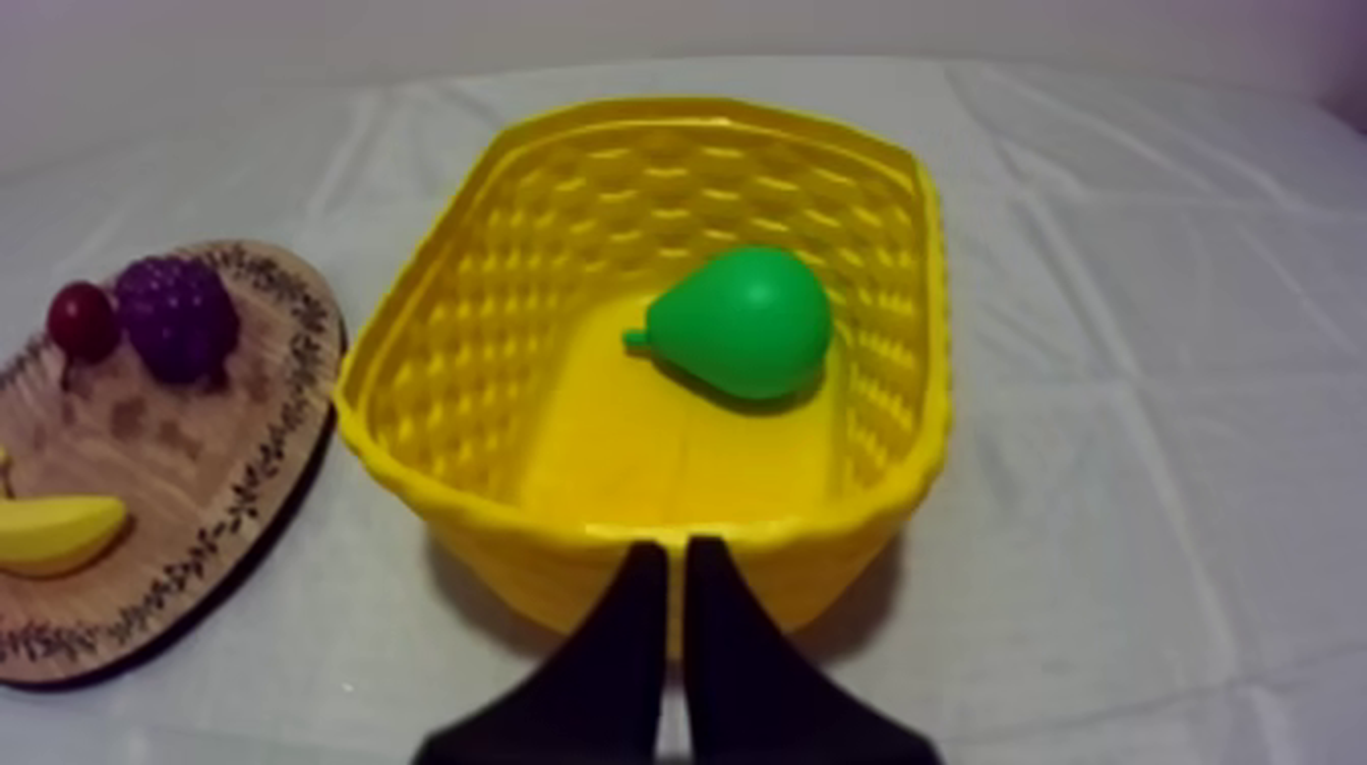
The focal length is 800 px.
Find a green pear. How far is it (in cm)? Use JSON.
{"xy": [745, 320], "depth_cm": 32.1}
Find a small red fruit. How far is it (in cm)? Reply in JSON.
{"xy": [82, 320], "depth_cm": 35.9}
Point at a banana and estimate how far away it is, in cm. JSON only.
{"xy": [51, 534], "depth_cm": 26.5}
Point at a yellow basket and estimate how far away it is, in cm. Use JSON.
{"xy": [428, 387], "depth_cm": 26.6}
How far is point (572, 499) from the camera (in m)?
0.311
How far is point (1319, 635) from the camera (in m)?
0.248
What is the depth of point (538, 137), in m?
0.318
